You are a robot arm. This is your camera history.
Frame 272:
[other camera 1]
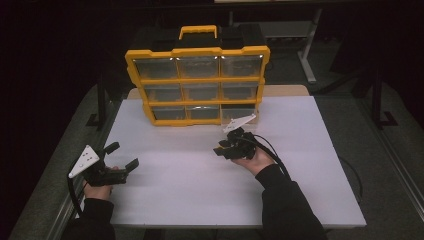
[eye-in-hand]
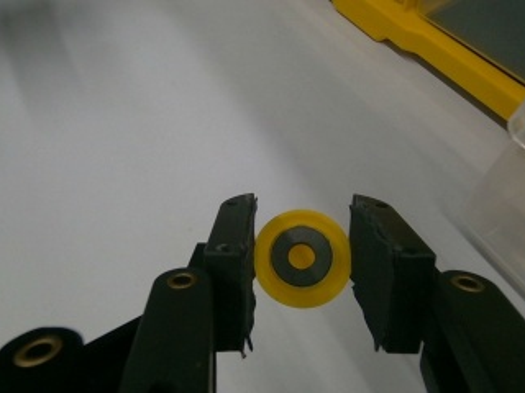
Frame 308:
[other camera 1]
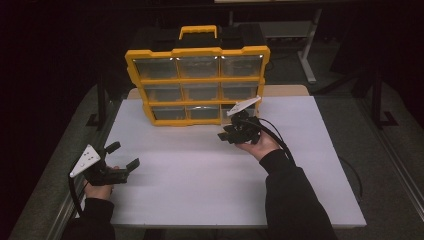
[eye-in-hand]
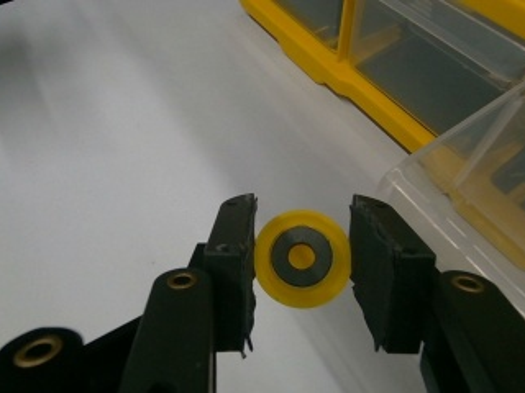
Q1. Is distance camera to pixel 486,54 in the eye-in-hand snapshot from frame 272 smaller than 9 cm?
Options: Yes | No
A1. No

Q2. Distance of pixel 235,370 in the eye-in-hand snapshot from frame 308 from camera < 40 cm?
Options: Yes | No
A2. Yes

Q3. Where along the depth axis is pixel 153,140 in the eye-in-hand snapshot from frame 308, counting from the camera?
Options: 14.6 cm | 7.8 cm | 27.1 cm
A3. 27.1 cm

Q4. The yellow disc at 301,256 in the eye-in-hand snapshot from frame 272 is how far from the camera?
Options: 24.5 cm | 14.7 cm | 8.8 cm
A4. 8.8 cm

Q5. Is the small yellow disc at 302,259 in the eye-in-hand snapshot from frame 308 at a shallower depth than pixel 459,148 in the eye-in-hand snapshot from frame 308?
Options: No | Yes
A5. Yes

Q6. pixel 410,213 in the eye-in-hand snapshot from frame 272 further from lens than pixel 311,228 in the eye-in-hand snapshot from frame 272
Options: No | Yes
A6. Yes

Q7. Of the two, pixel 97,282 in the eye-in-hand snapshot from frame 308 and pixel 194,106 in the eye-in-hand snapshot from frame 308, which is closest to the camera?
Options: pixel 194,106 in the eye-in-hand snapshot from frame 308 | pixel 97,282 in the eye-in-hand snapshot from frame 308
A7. pixel 97,282 in the eye-in-hand snapshot from frame 308

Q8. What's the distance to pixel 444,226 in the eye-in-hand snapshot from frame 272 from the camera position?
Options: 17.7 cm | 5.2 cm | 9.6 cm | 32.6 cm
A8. 17.7 cm

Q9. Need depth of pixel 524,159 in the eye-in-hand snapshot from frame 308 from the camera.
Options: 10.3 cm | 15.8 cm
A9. 15.8 cm

